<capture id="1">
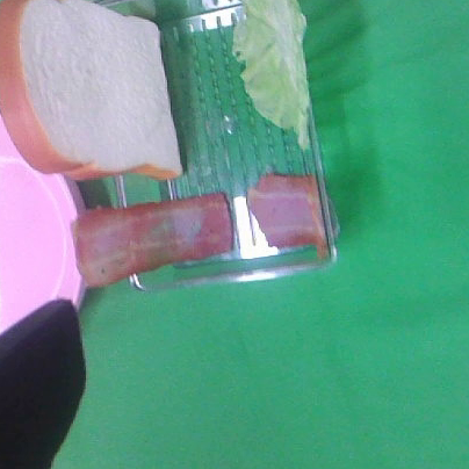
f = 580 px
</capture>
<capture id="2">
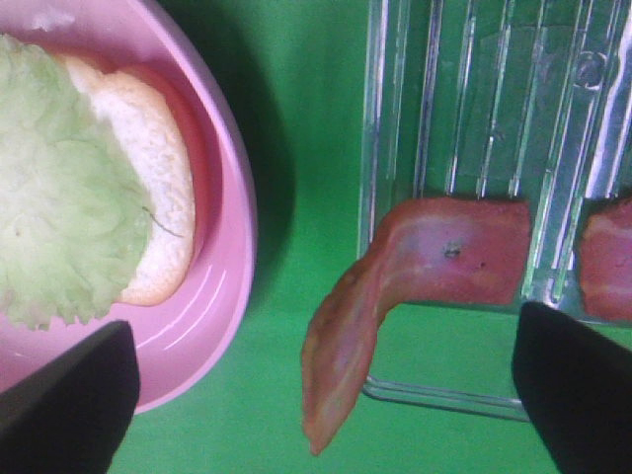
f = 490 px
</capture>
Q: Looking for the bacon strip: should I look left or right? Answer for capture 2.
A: right
